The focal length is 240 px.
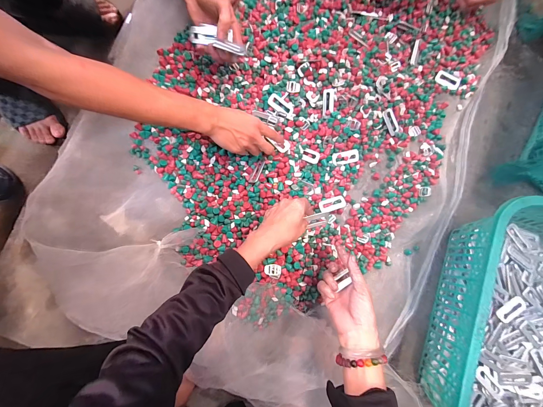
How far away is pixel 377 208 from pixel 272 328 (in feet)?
1.11

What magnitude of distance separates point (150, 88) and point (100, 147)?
0.23m

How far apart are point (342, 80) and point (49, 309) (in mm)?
747

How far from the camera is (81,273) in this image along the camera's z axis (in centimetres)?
44.2

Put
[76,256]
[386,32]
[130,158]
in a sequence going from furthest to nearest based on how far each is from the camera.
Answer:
[386,32] → [130,158] → [76,256]

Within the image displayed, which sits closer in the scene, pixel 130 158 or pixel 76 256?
pixel 76 256

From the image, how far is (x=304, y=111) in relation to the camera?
1.744 feet

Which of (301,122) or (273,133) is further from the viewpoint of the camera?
(301,122)

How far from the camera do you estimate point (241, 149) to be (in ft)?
1.49

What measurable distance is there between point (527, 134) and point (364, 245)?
1.576 feet

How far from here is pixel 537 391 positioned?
484mm

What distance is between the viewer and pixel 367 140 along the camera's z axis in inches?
21.58

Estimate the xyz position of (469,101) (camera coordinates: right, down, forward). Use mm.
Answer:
(466, -241, 576)

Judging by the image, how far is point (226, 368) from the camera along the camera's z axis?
41.1 cm

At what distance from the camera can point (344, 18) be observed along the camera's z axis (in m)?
0.56

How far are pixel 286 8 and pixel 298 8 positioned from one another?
0.091 feet

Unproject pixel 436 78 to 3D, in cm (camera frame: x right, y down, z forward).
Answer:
(38.5, -29.2, 57.1)

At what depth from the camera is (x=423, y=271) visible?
1.761ft

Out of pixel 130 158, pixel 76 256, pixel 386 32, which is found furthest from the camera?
pixel 386 32

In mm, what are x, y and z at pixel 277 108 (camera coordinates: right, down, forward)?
(13, -201, 517)

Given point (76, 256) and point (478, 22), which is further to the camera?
point (478, 22)

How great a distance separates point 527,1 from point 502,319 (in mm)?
757

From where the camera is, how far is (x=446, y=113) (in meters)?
0.58
